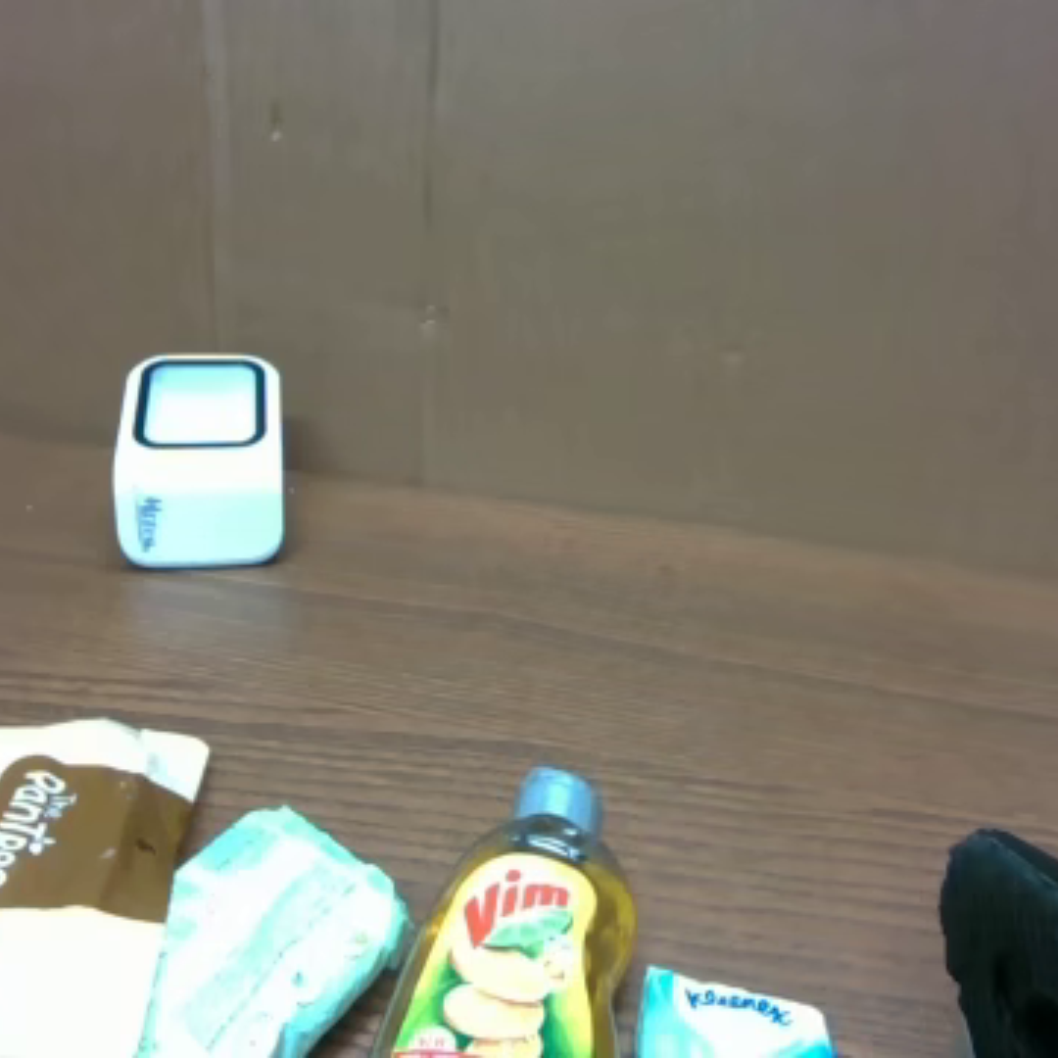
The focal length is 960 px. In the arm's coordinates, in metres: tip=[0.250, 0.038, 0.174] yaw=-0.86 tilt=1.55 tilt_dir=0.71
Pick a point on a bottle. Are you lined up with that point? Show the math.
Bottle: at (527, 938)
Where the gripper would land if it went straight down: below the image
Gap right in the image ≈ 0.020 m
Gap up in the image ≈ 0.116 m
Image right, in the arm's axes = (cos(yaw), sin(yaw)) = (cos(-0.86), sin(-0.86)) = (0.652, -0.758)
Image up, in the arm's axes = (-sin(yaw), cos(yaw)) = (0.758, 0.652)
Move = gap right * image right + gap up * image up = 0.020 * (0.652, -0.758) + 0.116 * (0.758, 0.652) = (0.101, 0.060) m
New position = tip + move = (0.250, 0.038) + (0.101, 0.060) = (0.351, 0.098) m
Distance to move = sqrt(0.101^2 + 0.060^2) = 0.117 m
Lined up (within 0.02 m)? 0.117 >= 0.02, so no
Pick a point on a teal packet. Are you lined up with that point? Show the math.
Teal packet: at (715, 1009)
Where the gripper would land if it went straight down: below the image
Gap right in the image ≈ 0.073 m
Gap up in the image ≈ 0.109 m
Image right, in the arm's axes = (cos(yaw), sin(yaw)) = (cos(-0.86), sin(-0.86)) = (0.652, -0.758)
Image up, in the arm's axes = (-sin(yaw), cos(yaw)) = (0.758, 0.652)
Move = gap right * image right + gap up * image up = 0.073 * (0.652, -0.758) + 0.109 * (0.758, 0.652) = (0.130, 0.016) m
New position = tip + move = (0.250, 0.038) + (0.130, 0.016) = (0.380, 0.054) m
Distance to move = sqrt(0.130^2 + 0.016^2) = 0.131 m
Lined up (within 0.02 m)? 0.131 >= 0.02, so no
